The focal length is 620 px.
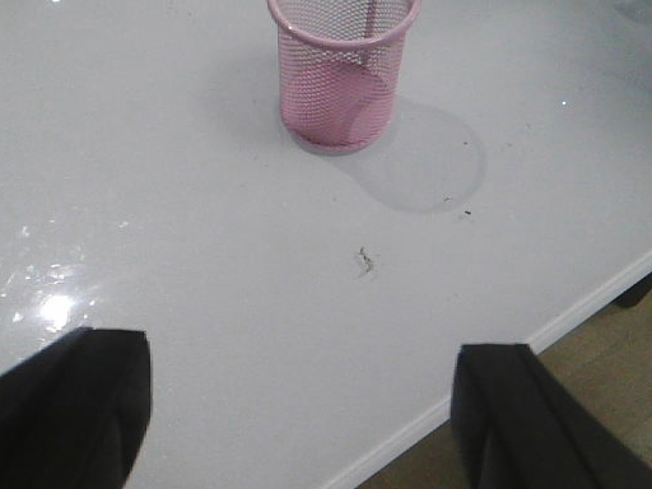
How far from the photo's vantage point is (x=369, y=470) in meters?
0.33

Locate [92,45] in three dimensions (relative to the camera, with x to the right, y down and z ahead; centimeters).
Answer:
(-17.6, -15.0, 46.8)

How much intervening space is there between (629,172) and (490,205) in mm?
99

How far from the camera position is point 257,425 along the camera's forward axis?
0.34 meters

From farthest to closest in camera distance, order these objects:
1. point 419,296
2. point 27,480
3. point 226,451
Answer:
point 419,296
point 226,451
point 27,480

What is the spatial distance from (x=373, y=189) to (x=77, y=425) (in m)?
0.34

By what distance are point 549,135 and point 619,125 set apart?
2.00 inches

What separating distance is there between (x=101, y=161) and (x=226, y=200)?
0.09 meters

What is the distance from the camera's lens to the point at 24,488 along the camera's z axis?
74mm

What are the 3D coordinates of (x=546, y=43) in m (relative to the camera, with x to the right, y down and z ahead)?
(0.167, -0.152, 0.477)

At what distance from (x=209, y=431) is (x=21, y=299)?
0.14 metres

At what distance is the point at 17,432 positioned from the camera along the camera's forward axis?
0.08m

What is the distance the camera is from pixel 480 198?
1.347 feet

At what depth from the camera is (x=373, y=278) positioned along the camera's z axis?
0.38m

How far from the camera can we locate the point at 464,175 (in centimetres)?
41.9

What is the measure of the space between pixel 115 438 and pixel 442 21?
0.46m

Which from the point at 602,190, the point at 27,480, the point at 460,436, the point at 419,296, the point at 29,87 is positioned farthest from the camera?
the point at 29,87

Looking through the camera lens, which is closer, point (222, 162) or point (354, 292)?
point (354, 292)

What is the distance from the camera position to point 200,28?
0.48m

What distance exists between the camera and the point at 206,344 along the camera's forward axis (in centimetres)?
35.9

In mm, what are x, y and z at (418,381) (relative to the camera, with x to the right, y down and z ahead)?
(52, 76, 352)

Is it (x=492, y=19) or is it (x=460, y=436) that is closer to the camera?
(x=460, y=436)

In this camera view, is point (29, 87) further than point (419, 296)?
Yes
